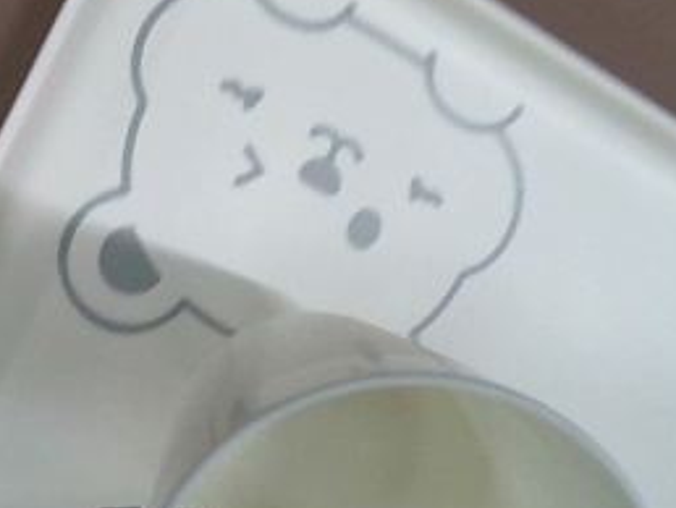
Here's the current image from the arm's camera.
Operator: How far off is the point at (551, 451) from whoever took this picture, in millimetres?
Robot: The point at (551, 451) sits about 169 mm away.
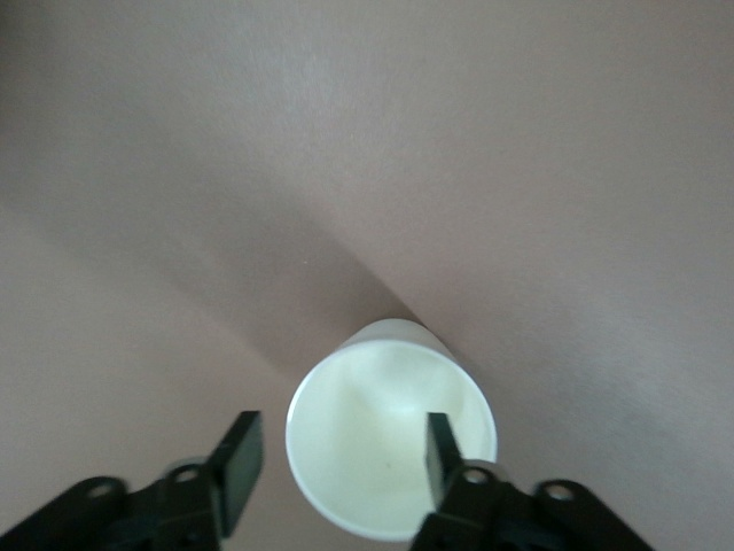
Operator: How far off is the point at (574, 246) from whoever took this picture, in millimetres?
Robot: The point at (574, 246) sits about 228 mm away.
